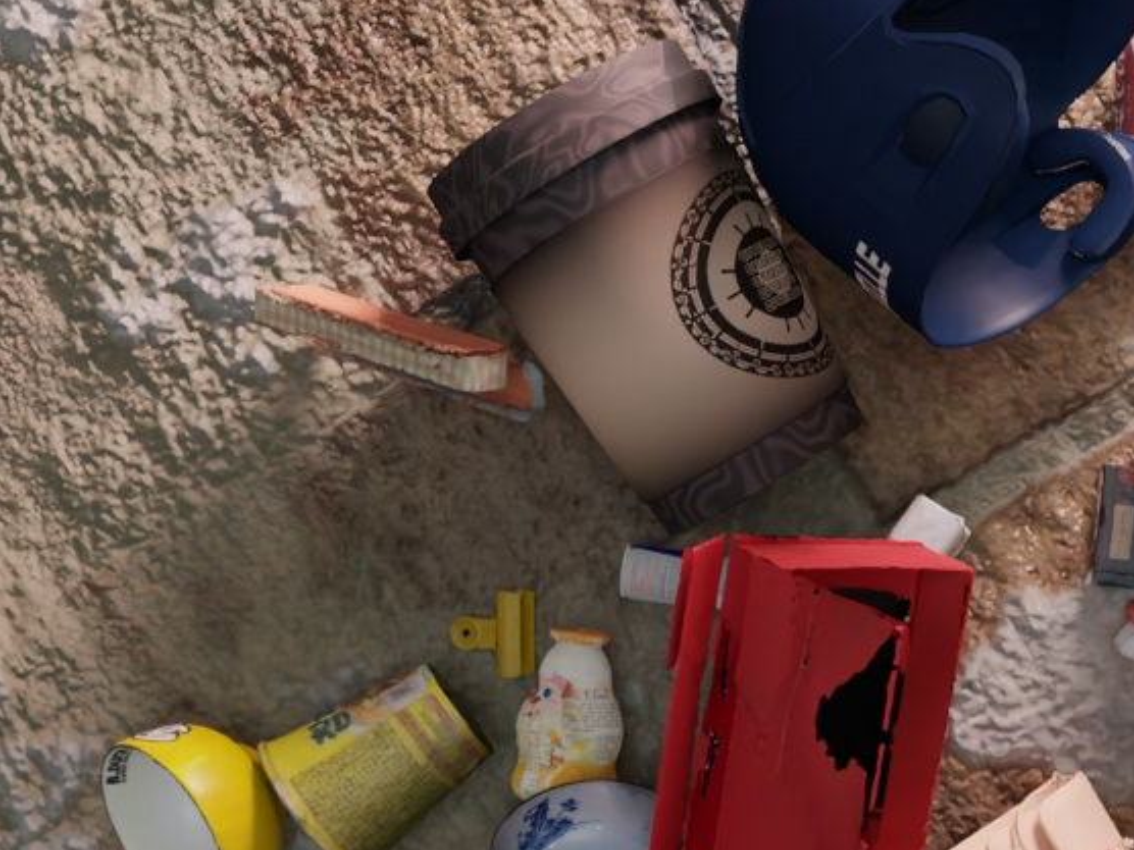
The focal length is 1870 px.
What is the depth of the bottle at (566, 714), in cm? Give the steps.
Endpoints: (554, 627), (540, 793)
True size ≈ 9.8 cm
Apparent size = √((554 - 540)² + (793 - 627)²) = 167 px
Distance = focal length × true size / apparent size = 1870 × 9.8 / 167 = 109.7 cm
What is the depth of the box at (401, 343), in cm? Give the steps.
Endpoints: (258, 290), (544, 394)
True size ≈ 17.0 cm
Apparent size = √((544 - 258)² + (394 - 290)²) = 304 px
Distance = focal length × true size / apparent size = 1870 × 17.0 / 304 = 104.6 cm
